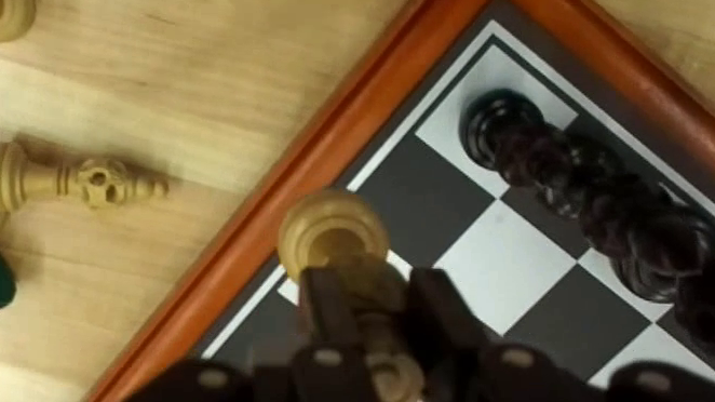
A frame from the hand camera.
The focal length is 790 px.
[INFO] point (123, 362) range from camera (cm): 31.9
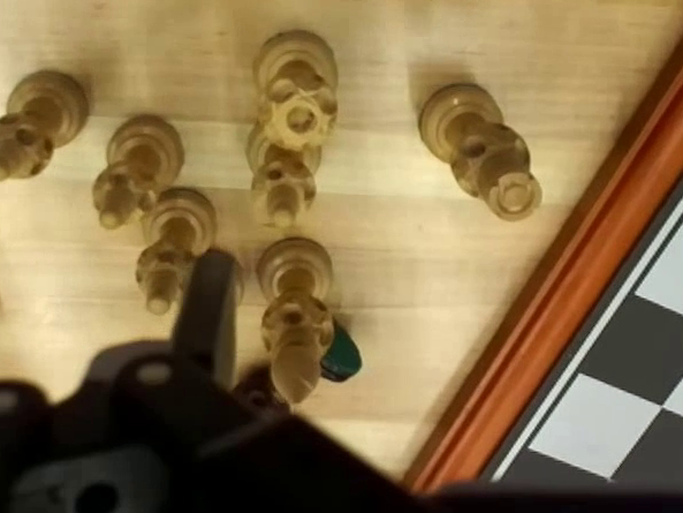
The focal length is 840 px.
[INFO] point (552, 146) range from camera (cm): 32.1
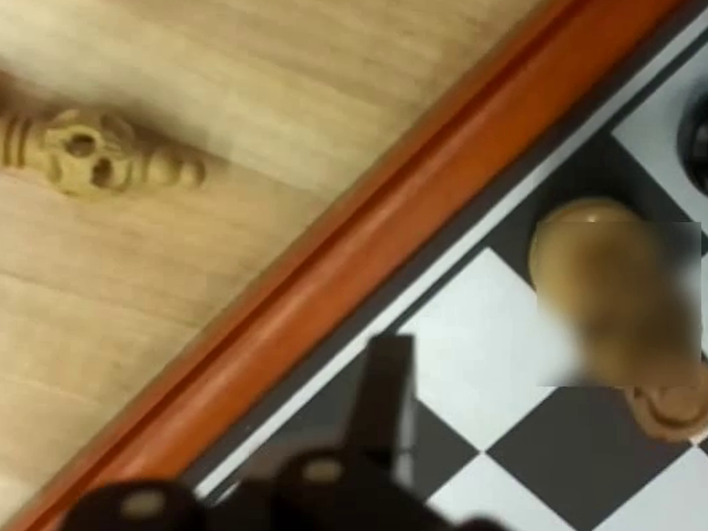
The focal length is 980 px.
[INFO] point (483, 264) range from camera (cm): 23.0
